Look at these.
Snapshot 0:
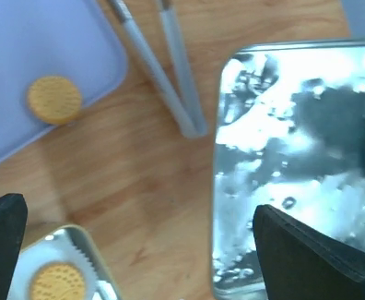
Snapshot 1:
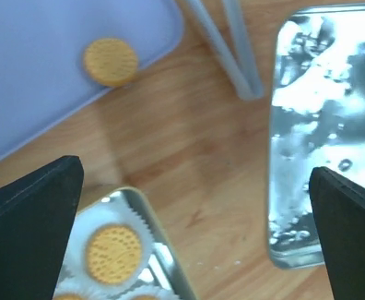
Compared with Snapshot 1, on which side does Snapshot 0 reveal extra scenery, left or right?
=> Right.
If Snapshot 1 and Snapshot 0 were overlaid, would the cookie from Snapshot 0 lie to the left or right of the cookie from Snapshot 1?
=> Left.
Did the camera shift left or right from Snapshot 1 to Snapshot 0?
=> Right.
